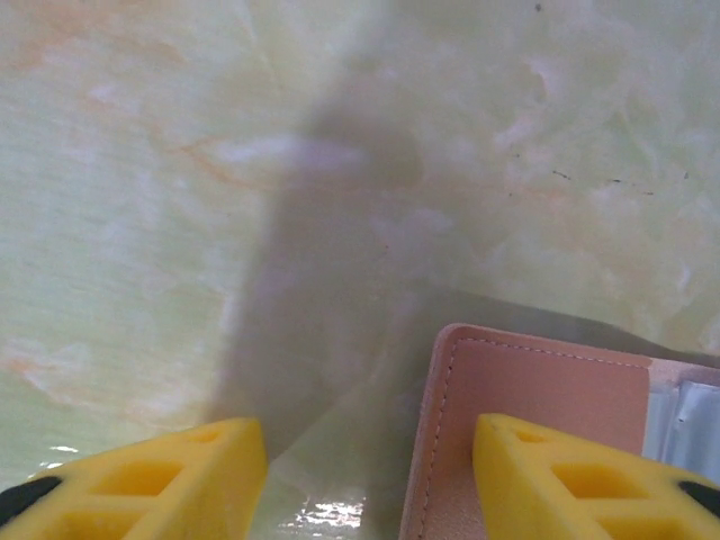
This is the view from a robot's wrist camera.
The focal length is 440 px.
Input: Depth estimate for the card holder near x=540, y=388, please. (Unit: centimeters)
Output: 10.0
Input: What depth does the camera see pixel x=205, y=216 at in centimeters?
Output: 8.8
Input: How far away does pixel x=80, y=347 sit from the point where this was shot in centimeters?
Output: 8.4
Input: How far off is pixel x=119, y=223 from the card holder near x=540, y=388 in centimeters?
Output: 9.5
Input: Distance of pixel x=223, y=32 from the lens in centimeters?
Output: 8.7
Input: What's the distance between pixel x=250, y=345 and pixel x=223, y=32 in centimeters?
Output: 6.3
